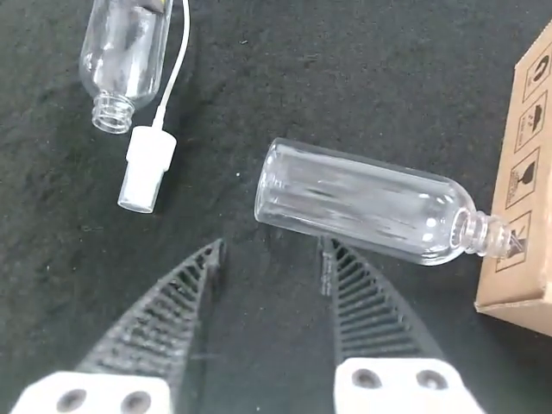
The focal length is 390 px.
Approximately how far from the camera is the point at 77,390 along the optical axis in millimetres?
74

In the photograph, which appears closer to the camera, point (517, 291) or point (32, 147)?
point (517, 291)

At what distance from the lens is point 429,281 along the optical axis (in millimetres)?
198

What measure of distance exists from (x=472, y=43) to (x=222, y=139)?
6.47 inches

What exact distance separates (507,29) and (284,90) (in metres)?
0.15

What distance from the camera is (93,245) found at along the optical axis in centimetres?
20.9

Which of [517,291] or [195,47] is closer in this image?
[517,291]

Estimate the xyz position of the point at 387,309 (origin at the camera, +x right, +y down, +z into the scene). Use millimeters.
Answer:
(28, 27, 104)

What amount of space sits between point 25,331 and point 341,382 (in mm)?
182

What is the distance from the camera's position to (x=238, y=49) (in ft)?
0.79

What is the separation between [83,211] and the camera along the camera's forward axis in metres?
0.22

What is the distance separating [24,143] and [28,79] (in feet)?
0.15

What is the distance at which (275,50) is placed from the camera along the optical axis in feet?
0.79

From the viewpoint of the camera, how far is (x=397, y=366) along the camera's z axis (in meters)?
0.09

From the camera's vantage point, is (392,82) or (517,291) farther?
(392,82)

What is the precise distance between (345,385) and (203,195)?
15.3cm

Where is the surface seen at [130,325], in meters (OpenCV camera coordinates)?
(-0.036, 0.028, 0.092)

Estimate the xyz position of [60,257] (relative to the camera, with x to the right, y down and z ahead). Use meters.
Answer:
(-0.118, 0.027, 0.208)

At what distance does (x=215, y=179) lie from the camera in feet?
0.72

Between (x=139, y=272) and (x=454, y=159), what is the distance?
179mm

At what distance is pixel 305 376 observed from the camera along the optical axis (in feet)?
0.60
